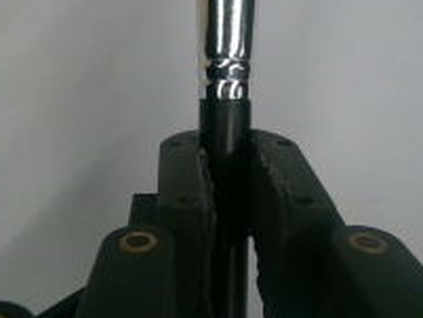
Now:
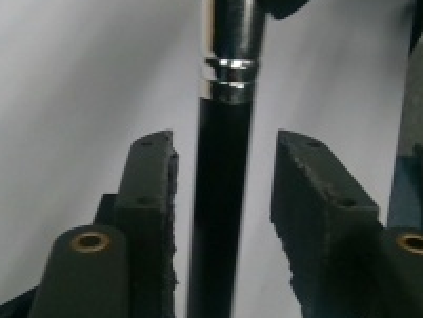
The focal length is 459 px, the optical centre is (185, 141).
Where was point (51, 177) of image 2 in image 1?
[344, 32]
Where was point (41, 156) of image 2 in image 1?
[335, 6]
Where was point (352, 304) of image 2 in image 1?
on the gripper
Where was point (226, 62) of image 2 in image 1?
moved
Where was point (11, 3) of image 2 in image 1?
out of view
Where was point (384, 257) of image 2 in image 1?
on the gripper
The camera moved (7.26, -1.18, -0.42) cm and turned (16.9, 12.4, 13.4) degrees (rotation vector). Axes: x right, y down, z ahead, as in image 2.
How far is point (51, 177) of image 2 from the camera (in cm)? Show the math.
Same point in image 1: (344, 32)
Lens distortion: small
Corrected for the turn = (344, 32) rotated by (-16.9, -12.4, -13.4) degrees = (224, 150)
Disparity in x = 224 − 51 = 173 px
Pixels from centre = 224 − 185 = 39 px
Depth = (focal length × move right − pixels from centre × move ahead) ÷ disparity = (459 × 7.26 − 39 × (-0.42)) ÷ 173 = (3332.34 − (-16.38)) ÷ 173 = 3348.72 ÷ 173 = 19.4 cm
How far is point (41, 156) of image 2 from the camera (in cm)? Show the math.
Same point in image 1: (335, 6)
Lens distortion: small
Corrected for the turn = (335, 6) rotated by (-16.9, -12.4, -13.4) degrees = (210, 130)
Disparity in x = 210 − 41 = 169 px
Pixels from centre = 210 − 185 = 25 px
Depth = (focal length × move right − pixels from centre × move ahead) ÷ disparity = (459 × 7.26 − 25 × (-0.42)) ÷ 169 = (3332.34 − (-10.5)) ÷ 169 = 3342.84 ÷ 169 = 19.8 cm
